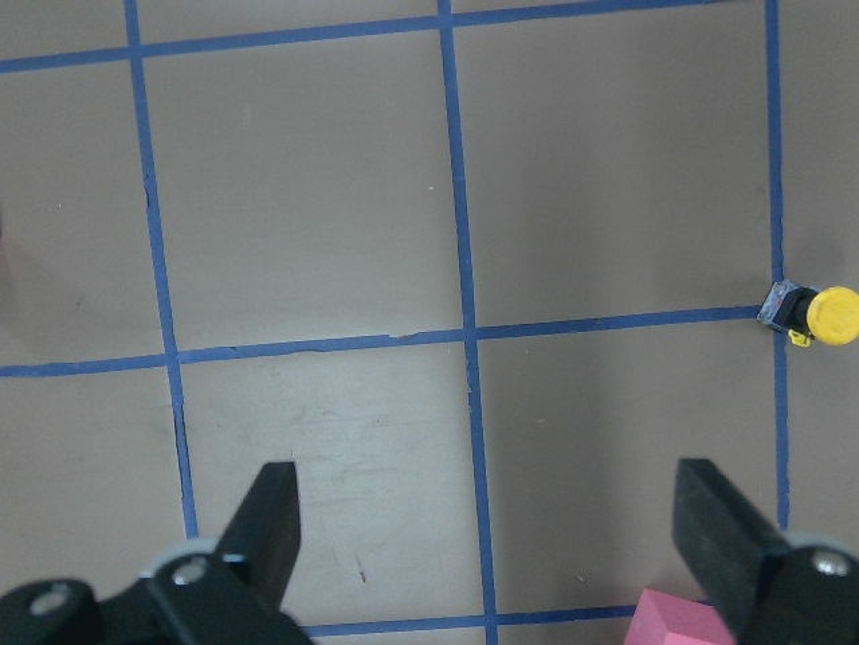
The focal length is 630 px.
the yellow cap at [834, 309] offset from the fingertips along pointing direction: 26.3 centimetres
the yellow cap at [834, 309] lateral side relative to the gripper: right
